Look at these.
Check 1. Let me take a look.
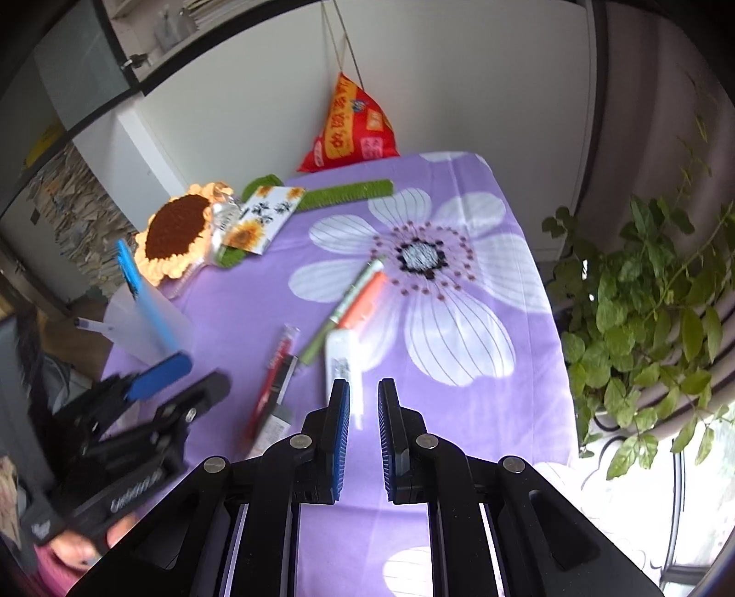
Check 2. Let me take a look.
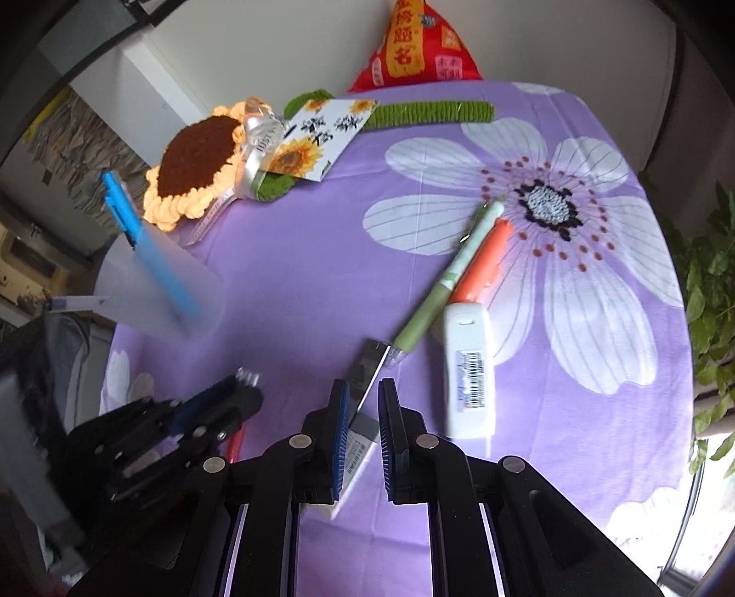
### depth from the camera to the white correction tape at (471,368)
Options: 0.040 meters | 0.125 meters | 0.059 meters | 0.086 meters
0.125 meters

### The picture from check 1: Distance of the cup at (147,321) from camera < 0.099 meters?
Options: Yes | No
No

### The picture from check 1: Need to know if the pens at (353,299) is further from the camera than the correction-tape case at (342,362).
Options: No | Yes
Yes

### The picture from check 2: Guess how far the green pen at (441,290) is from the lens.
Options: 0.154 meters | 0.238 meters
0.154 meters

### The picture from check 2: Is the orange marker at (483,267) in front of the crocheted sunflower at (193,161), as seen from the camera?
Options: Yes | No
Yes

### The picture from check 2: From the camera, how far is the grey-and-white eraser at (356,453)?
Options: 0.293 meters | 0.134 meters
0.134 meters

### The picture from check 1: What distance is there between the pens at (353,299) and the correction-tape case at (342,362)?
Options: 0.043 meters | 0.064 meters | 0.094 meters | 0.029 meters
0.064 meters

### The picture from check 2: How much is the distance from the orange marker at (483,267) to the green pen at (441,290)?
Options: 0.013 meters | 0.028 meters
0.028 meters

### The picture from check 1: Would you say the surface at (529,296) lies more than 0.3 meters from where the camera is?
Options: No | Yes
No

